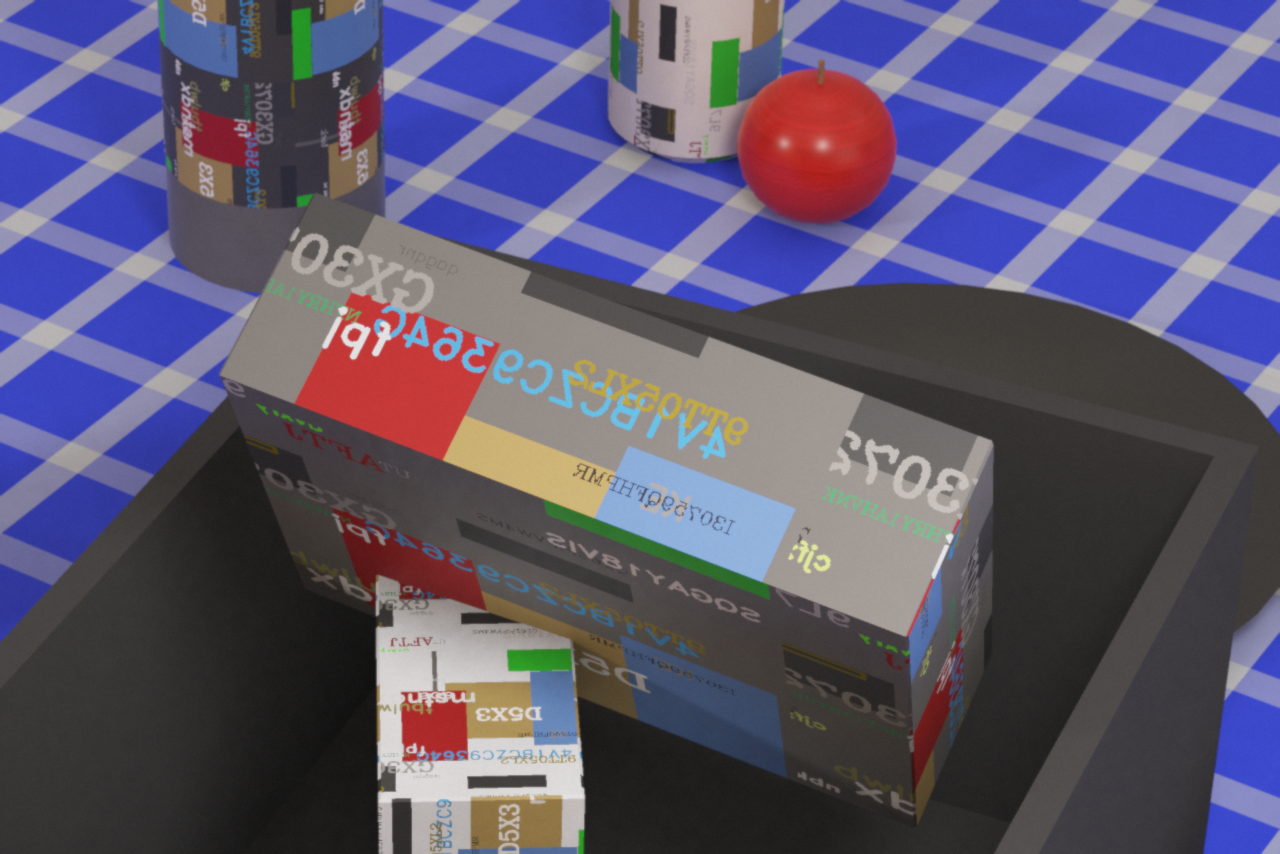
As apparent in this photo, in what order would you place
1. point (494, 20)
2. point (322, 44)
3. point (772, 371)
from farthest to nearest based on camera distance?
point (494, 20) > point (322, 44) > point (772, 371)

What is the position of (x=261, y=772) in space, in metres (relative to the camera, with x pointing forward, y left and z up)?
(1.344, 0.125, -0.114)

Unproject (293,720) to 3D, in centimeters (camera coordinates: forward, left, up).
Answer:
(135.9, 11.5, -9.8)

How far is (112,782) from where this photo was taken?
1.236 meters

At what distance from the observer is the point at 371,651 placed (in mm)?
1409

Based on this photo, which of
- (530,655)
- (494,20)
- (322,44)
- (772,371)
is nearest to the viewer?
(772,371)

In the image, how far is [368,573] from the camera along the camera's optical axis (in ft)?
4.014

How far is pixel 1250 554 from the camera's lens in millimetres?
1479

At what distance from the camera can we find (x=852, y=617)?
42.53 inches

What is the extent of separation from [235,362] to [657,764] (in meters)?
0.319

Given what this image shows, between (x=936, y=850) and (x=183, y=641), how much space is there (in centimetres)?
26.9

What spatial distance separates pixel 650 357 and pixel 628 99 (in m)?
0.606

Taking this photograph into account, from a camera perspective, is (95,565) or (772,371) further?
(95,565)

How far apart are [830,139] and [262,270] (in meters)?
0.234

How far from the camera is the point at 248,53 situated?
156.6 cm

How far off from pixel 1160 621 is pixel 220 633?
0.299 metres

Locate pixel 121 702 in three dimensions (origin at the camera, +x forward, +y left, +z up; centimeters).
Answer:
(122.8, 15.6, -8.3)

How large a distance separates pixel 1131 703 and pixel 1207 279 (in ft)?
1.670

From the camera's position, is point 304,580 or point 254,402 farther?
point 304,580

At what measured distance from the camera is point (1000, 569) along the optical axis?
1314mm

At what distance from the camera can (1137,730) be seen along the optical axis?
1.191m

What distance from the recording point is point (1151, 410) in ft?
5.112

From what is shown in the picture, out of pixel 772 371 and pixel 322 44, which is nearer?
pixel 772 371
